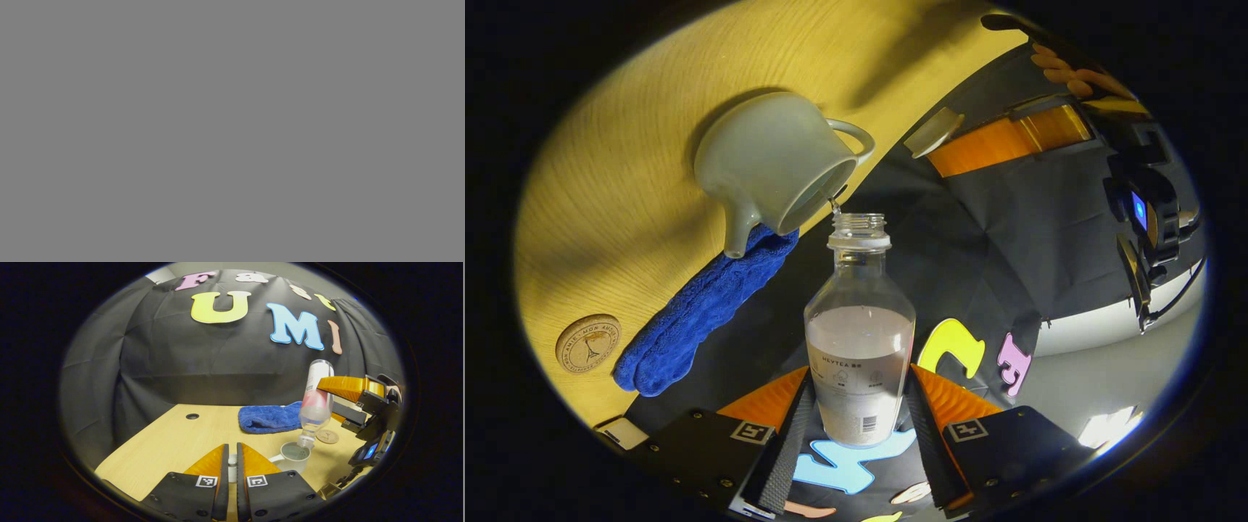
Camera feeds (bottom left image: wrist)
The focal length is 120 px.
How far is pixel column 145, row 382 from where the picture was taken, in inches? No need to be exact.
Somewhere near 21 in.

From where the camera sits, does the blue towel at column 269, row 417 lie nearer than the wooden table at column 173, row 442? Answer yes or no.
no

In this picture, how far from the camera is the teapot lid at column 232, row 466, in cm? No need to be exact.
Somewhere near 9 cm.

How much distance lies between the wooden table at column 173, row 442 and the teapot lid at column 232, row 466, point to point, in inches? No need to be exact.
It's about 10 in.

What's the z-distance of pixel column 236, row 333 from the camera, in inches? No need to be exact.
Pixel column 236, row 333 sits about 20 in away.

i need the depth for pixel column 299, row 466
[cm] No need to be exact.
Roughly 15 cm from the viewpoint.

